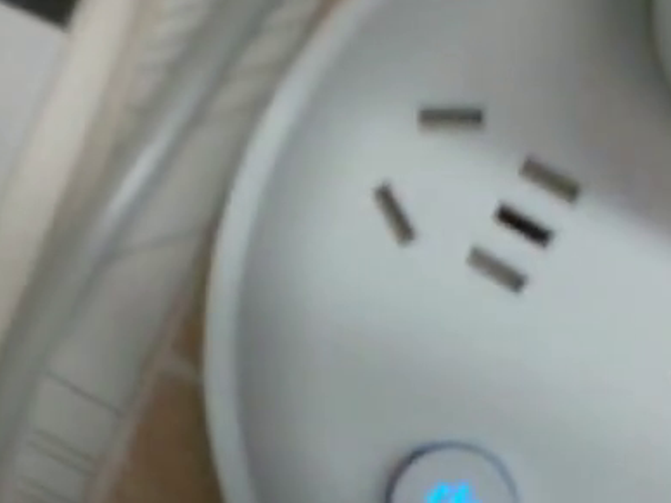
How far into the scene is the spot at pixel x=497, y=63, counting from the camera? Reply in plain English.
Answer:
Close to 218 millimetres.
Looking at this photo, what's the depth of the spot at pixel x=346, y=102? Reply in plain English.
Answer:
Approximately 217 millimetres.
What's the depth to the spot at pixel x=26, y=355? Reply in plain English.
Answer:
The spot at pixel x=26, y=355 sits about 216 millimetres away.
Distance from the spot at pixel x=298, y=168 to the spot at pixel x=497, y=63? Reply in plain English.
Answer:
I'd say 31 millimetres.
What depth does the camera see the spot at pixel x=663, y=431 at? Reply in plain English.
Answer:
I'd estimate 212 millimetres.
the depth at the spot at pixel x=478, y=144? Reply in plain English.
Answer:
I'd estimate 218 millimetres.
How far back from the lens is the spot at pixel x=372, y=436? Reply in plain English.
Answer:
Looks like 214 millimetres.
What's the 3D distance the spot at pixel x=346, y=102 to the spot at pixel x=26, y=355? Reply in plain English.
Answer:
I'd say 56 millimetres.
